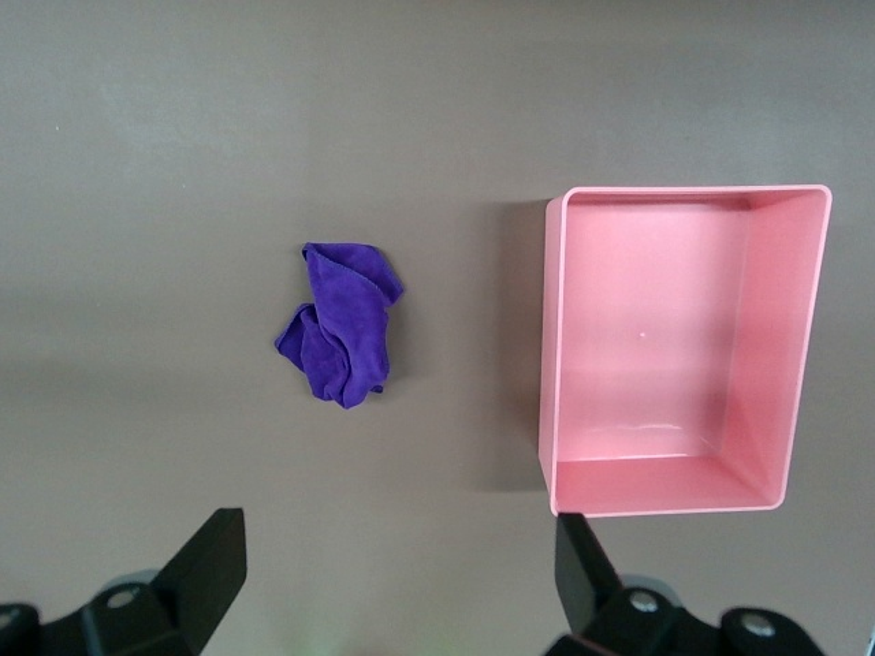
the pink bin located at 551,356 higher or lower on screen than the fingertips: Higher
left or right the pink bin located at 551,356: Right
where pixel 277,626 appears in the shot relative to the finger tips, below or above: Below
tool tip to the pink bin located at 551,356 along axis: 356mm
